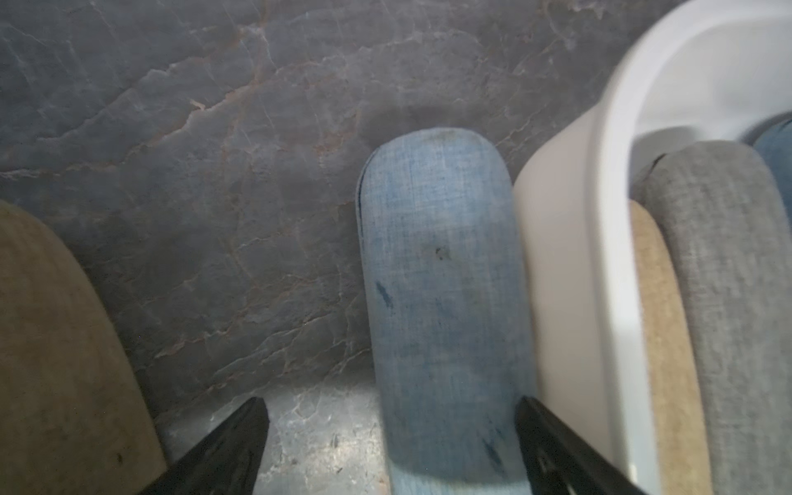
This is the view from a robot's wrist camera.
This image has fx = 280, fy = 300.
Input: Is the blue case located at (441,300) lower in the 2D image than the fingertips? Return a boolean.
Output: False
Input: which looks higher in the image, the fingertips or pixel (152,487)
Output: The fingertips
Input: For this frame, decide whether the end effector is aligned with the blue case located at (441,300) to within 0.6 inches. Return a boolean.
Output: False
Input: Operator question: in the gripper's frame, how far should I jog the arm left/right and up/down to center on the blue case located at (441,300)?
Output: 0.7 inches right, 1.2 inches up
